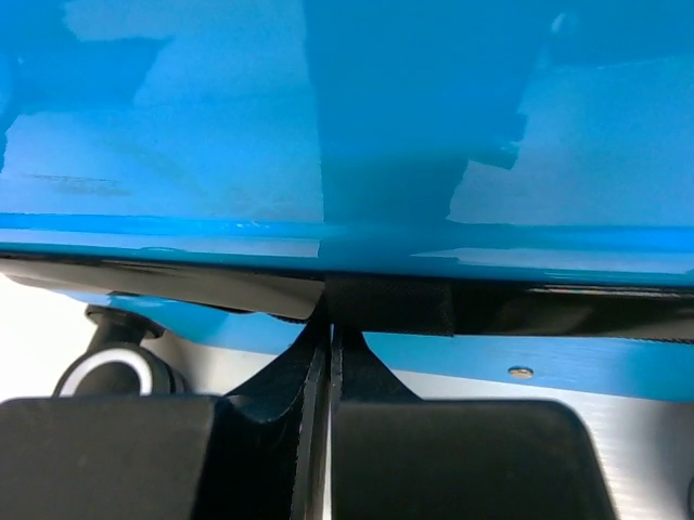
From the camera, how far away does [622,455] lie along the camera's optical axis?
0.180 metres

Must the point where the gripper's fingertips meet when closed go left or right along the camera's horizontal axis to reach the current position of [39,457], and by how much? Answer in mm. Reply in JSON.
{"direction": "left", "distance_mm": 17}

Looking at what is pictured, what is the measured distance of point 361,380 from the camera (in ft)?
0.279

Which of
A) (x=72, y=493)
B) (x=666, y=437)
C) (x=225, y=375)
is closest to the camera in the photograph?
(x=72, y=493)

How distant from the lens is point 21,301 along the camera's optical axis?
0.313 metres

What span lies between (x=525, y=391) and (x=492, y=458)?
0.642ft

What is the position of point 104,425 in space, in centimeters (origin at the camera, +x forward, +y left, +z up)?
(3.3, 1.9, -1.3)

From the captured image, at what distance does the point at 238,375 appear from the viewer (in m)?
0.242

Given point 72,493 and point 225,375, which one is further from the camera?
point 225,375

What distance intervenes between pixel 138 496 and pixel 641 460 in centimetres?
21.3

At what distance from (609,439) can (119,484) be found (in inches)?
8.29

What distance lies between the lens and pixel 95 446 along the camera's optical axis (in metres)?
0.032

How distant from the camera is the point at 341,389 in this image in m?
0.081

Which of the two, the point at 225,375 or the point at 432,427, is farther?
the point at 225,375

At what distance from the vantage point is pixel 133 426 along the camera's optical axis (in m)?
0.033

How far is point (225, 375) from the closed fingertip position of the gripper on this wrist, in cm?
12.3

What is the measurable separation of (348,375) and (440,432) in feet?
0.187

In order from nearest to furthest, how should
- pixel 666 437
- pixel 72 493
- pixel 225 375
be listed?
1. pixel 72 493
2. pixel 666 437
3. pixel 225 375

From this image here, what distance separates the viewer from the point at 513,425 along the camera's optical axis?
3.2 cm

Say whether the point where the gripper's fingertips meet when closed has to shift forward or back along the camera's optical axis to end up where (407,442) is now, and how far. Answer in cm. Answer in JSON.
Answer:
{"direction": "back", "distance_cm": 11.7}

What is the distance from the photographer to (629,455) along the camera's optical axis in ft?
0.590

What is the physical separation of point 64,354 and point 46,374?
15 millimetres

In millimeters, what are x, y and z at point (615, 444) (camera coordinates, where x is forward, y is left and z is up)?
(183, -115, -79)

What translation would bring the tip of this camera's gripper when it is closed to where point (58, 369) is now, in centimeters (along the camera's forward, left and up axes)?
(12.6, 18.1, -5.1)

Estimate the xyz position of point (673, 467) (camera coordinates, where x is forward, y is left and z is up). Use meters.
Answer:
(0.175, -0.134, -0.085)

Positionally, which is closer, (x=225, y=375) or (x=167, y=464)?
(x=167, y=464)
